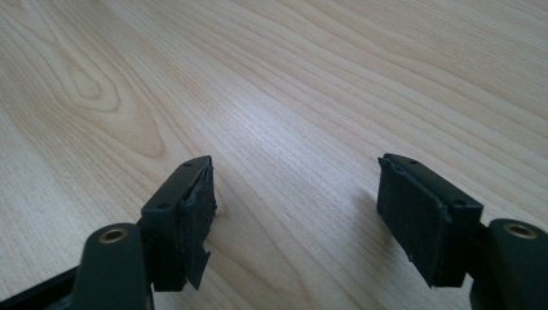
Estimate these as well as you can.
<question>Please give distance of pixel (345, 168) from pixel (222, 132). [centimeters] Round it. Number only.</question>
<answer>6</answer>
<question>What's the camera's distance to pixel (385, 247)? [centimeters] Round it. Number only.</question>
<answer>10</answer>
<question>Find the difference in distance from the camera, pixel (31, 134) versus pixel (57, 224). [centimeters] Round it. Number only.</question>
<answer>2</answer>
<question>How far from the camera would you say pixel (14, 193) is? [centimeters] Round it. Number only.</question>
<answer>11</answer>
